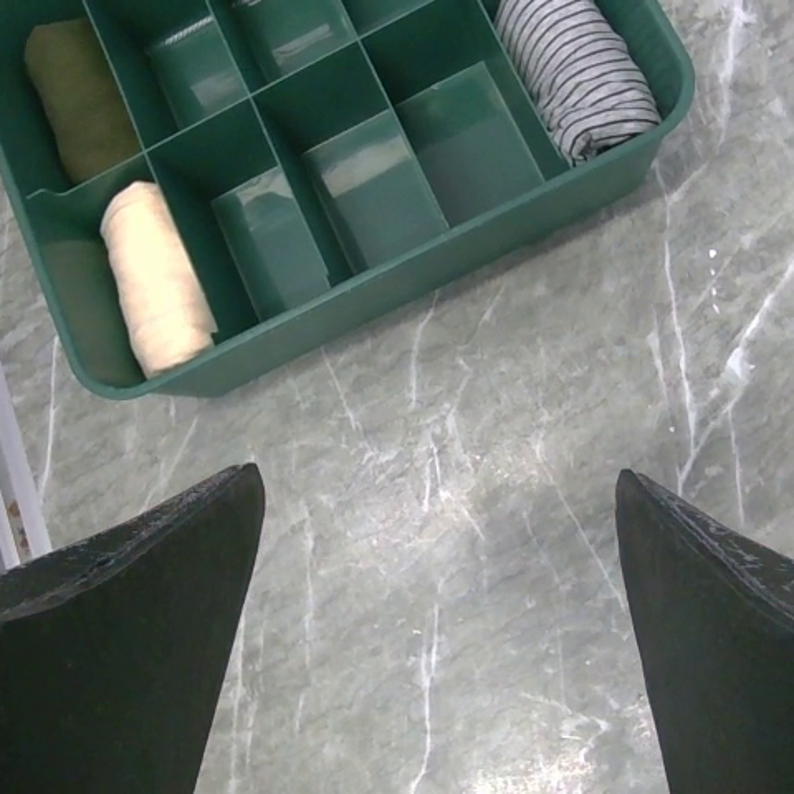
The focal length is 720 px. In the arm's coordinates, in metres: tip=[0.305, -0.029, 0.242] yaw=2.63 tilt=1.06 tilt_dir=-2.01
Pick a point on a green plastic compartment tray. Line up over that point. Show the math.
Green plastic compartment tray: at (353, 161)
Where the gripper would land: (513, 506)
Error right in the picture ~ -0.090 m
Error up in the picture ~ 0.194 m
Picture right, in the arm's axes = (cos(yaw), sin(yaw)) = (cos(2.63), sin(2.63)) = (-0.872, 0.490)
Picture up, in the arm's axes = (-sin(yaw), cos(yaw)) = (-0.490, -0.872)
Move = error right * picture right + error up * picture up = -0.090 * (-0.872, 0.490) + 0.194 * (-0.490, -0.872) = (-0.017, -0.213) m
Goal = tip + move = (0.305, -0.029) + (-0.017, -0.213) = (0.288, -0.242) m
Distance to move = sqrt((-0.017)**2 + (-0.213)**2) = 0.214 m
Lined up before the move (within 0.02 m)? 0.214 >= 0.02, so no
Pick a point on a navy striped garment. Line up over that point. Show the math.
Navy striped garment: at (568, 50)
Where the gripper would land: (513, 506)
Error right in the picture ~ 0.031 m
Error up in the picture ~ 0.209 m
Picture right, in the arm's axes = (cos(yaw), sin(yaw)) = (cos(2.63), sin(2.63)) = (-0.872, 0.490)
Picture up, in the arm's axes = (-sin(yaw), cos(yaw)) = (-0.490, -0.872)
Move = error right * picture right + error up * picture up = 0.031 * (-0.872, 0.490) + 0.209 * (-0.490, -0.872) = (-0.129, -0.167) m
Goal = tip + move = (0.305, -0.029) + (-0.129, -0.167) = (0.176, -0.196) m
Distance to move = sqrt((-0.129)**2 + (-0.167)**2) = 0.211 m
Lined up before the move (within 0.02 m)? 0.211 >= 0.02, so no
